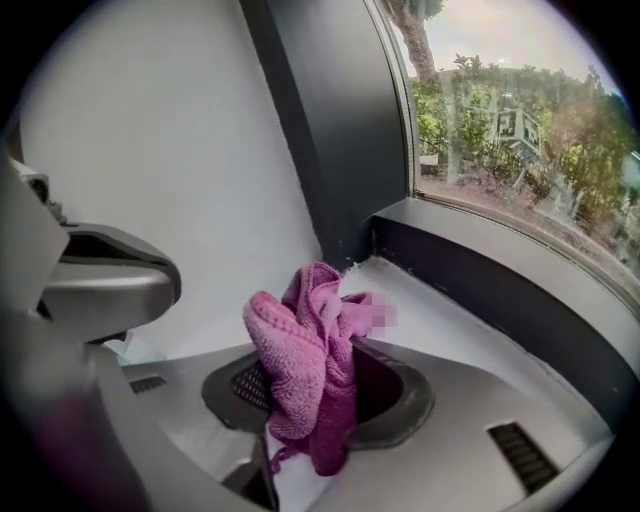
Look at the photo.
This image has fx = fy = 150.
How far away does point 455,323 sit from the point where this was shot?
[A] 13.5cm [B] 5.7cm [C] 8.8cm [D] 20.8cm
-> C
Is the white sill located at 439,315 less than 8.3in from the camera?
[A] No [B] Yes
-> B
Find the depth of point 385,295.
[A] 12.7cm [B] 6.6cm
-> A
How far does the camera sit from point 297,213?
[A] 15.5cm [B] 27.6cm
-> A
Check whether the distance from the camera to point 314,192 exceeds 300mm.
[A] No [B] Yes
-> A
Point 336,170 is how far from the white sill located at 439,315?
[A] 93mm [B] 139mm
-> B
